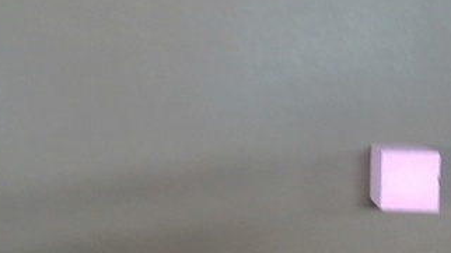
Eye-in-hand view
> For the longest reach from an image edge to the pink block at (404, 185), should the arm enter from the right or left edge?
Left
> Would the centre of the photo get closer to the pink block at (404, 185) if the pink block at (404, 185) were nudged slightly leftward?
Yes
